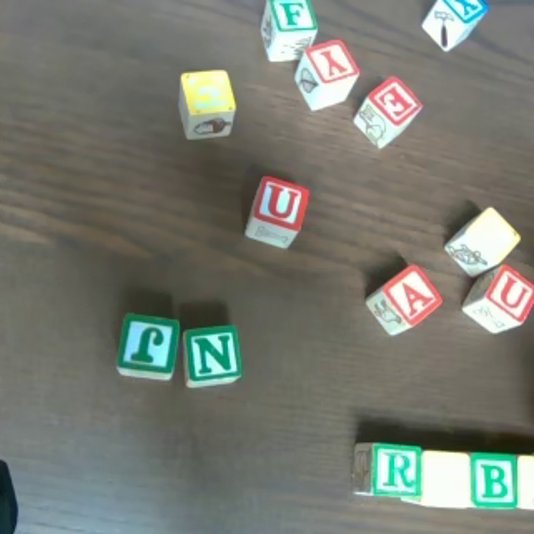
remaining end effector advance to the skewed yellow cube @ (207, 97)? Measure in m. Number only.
0.289
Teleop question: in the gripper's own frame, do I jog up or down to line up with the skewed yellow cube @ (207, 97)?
up
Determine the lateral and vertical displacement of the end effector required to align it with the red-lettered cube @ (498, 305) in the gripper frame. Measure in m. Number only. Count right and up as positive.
(0.144, -0.081)
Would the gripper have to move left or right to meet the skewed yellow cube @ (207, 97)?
left
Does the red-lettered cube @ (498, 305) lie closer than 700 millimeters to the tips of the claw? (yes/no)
Yes.
